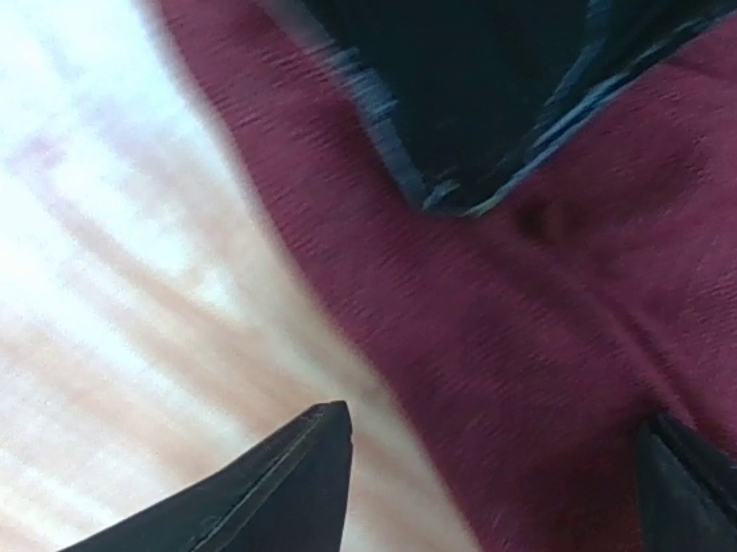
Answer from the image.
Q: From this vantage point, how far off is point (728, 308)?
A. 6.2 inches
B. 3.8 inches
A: A. 6.2 inches
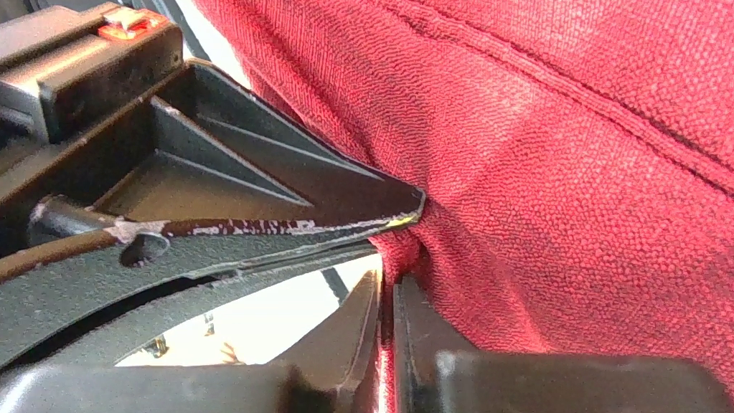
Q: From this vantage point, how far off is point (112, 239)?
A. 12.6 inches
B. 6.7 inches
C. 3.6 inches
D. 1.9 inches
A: C. 3.6 inches
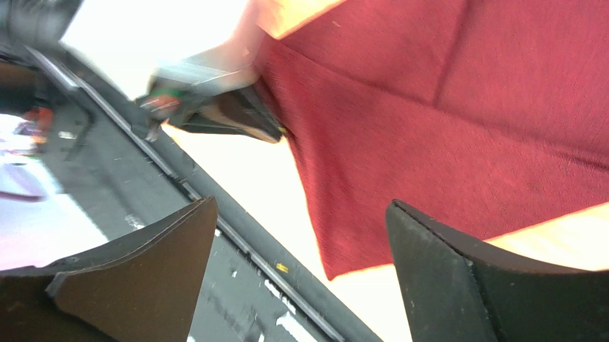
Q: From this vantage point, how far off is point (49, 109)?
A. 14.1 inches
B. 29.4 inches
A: A. 14.1 inches
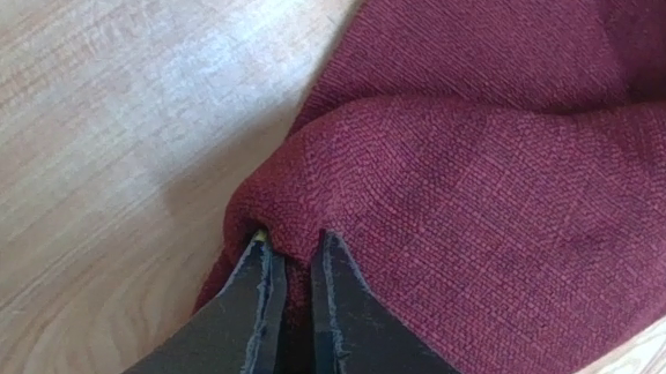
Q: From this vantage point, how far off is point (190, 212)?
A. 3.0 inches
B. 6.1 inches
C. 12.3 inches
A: B. 6.1 inches
